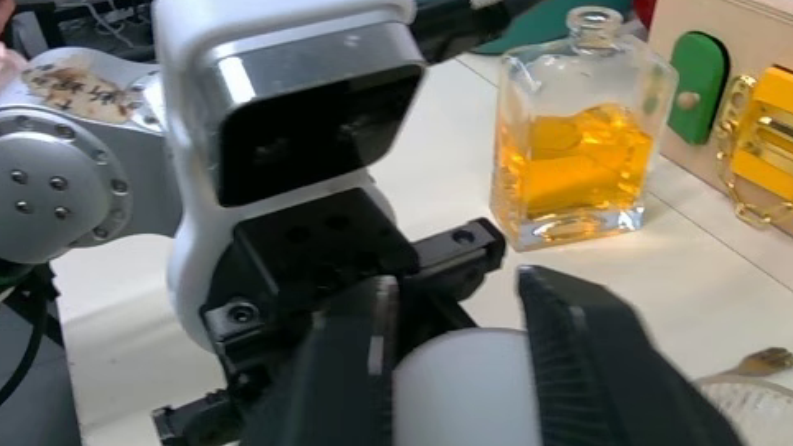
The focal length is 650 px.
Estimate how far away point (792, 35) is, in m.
0.379
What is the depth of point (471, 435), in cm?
9.5
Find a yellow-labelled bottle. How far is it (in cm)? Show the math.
Position in the image: (584, 99)
Endpoints: (574, 239), (594, 8)
Size in the image = √((594 − 574)² + (239 − 8)²) = 232 px
Physical size ≈ 14.2 cm
Depth = focal length × physical size ÷ size in the image = 650 × 14.2 ÷ 232 = 39.8 cm
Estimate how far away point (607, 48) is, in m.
0.379
